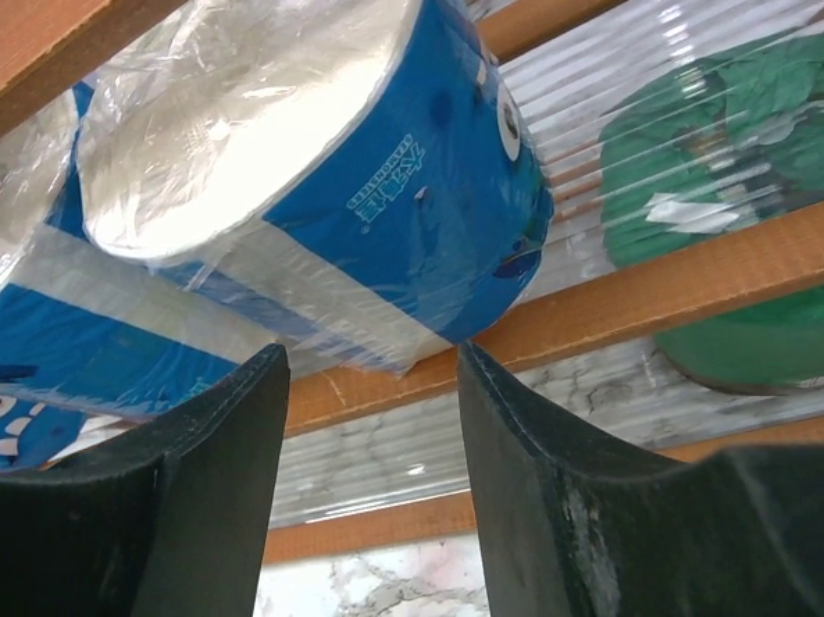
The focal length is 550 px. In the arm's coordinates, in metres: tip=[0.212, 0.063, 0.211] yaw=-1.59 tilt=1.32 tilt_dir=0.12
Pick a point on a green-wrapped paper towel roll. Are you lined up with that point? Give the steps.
Green-wrapped paper towel roll: pixel (720, 147)
Going straight down, the gripper lands at: (437, 388)
Gap right in the image ≈ 0.100 m
Gap up in the image ≈ 0.072 m
Image right, in the arm's axes = (cos(yaw), sin(yaw)) = (cos(-1.59), sin(-1.59)) = (-0.019, -1.000)
Image up, in the arm's axes = (-sin(yaw), cos(yaw)) = (1.000, -0.019)
Move = gap right × image right + gap up × image up = 0.100 × (-0.019, -1.000) + 0.072 × (1.000, -0.019) = (0.070, -0.101) m
New position = tip + move = (0.212, 0.063) + (0.070, -0.101) = (0.282, -0.038) m
Length of the move = √(0.070² + (-0.101)²) = 0.123 m
Lined up (within 0.02 m)? 0.123 ≥ 0.02, so no
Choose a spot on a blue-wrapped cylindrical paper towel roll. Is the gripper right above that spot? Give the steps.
Blue-wrapped cylindrical paper towel roll: pixel (307, 150)
Going straight down, the gripper lands at: (437, 388)
Gap right in the image ≈ 0.024 m (as if seen from straight overhead; perspective puts the point's pixel left of the landing spot)
Gap up in the image ≈ 0.020 m
Image right, in the arm's axes = (cos(yaw), sin(yaw)) = (cos(-1.59), sin(-1.59)) = (-0.019, -1.000)
Image up, in the arm's axes = (-sin(yaw), cos(yaw)) = (1.000, -0.019)
Move = gap right × image right + gap up × image up = 0.024 × (-0.019, -1.000) + 0.020 × (1.000, -0.019) = (0.020, -0.024) m
New position = tip + move = (0.212, 0.063) + (0.020, -0.024) = (0.232, 0.039) m
Length of the move = √(0.020² + (-0.024)²) = 0.031 m
Lined up (within 0.02 m)? 0.031 ≥ 0.02, so no
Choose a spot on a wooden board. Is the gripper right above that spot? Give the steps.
Wooden board: pixel (446, 516)
Going straight down, the gripper lands at: (437, 388)
Gap right in the image ≈ -0.060 m
Gap up in the image ≈ -0.037 m
Image right, in the arm's axes = (cos(yaw), sin(yaw)) = (cos(-1.59), sin(-1.59)) = (-0.019, -1.000)
Image up, in the arm's axes = (-sin(yaw), cos(yaw)) = (1.000, -0.019)
Move = gap right × image right + gap up × image up = -0.060 × (-0.019, -1.000) + (-0.037) × (1.000, -0.019) = (-0.036, 0.061) m
New position = tip + move = (0.212, 0.063) + (-0.036, 0.061) = (0.176, 0.124) m
Length of the move = √((-0.036)² + 0.061²) = 0.071 m
Lined up (within 0.02 m)? 0.071 ≥ 0.02, so no
